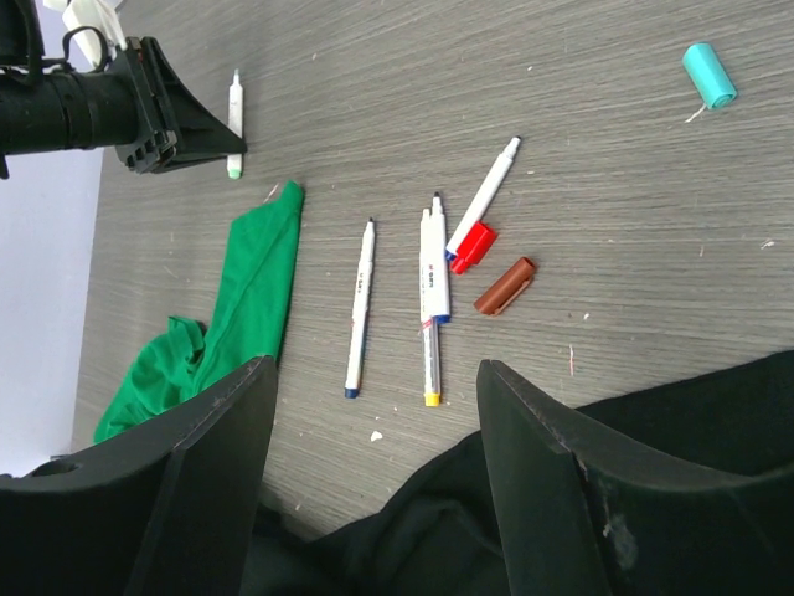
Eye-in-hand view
How far the fingers are from the red cap seen at (480, 239) in cm? No need to be exact.
About 19 centimeters.
Which is nearer the fingertip pads, the white pen seen at (359, 313) or the brown cap seen at (512, 282)?
The brown cap.
Based on this wrist cam shot, is the teal cap seen at (702, 65) left of where the TCP is now? Answer yes or no.
No.
Would the gripper still be short of the teal cap seen at (702, 65) after advancing 9 centimeters in the direction it points? Answer yes or no.
Yes.
